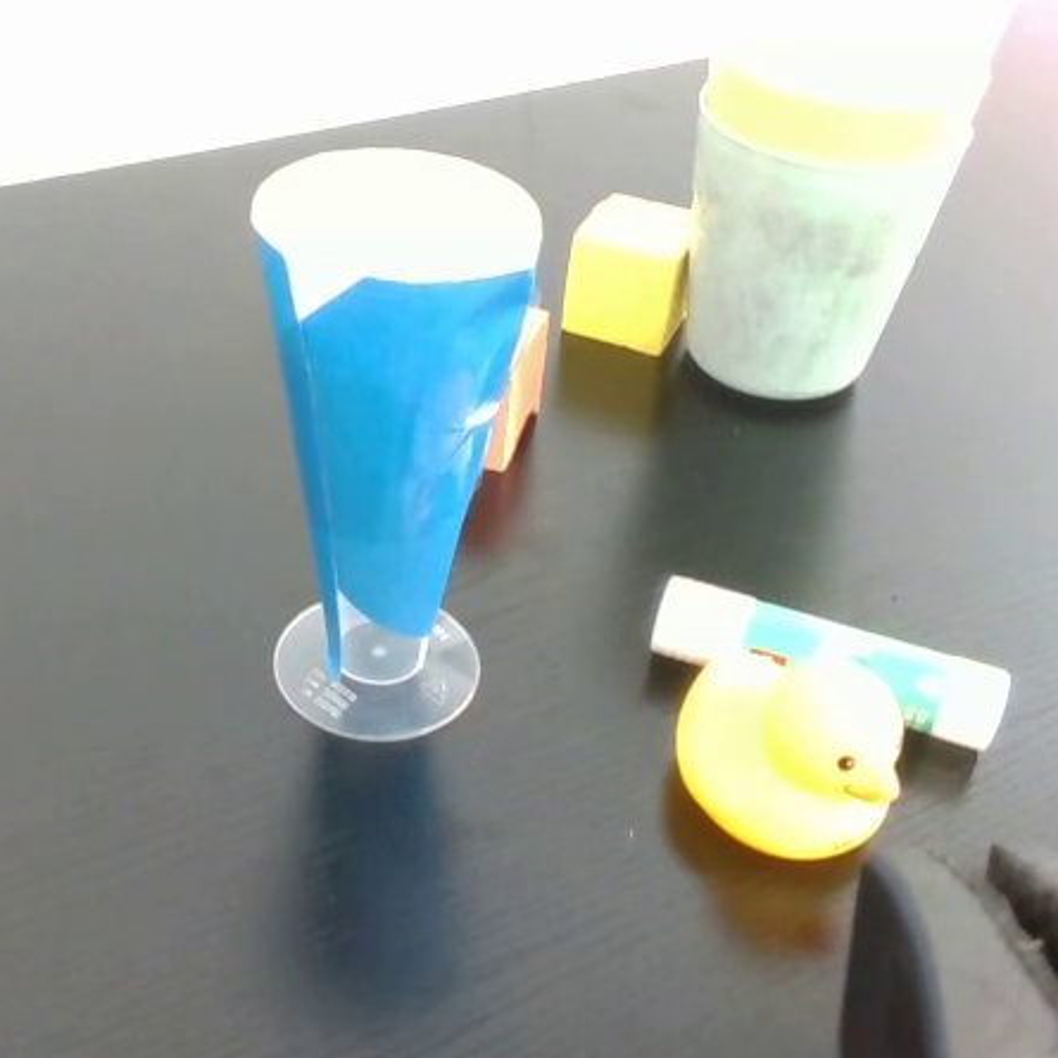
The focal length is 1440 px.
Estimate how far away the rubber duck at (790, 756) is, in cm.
32.9
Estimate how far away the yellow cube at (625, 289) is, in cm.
48.0
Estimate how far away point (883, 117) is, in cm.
38.7
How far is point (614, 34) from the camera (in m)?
0.730
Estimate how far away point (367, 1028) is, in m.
0.291
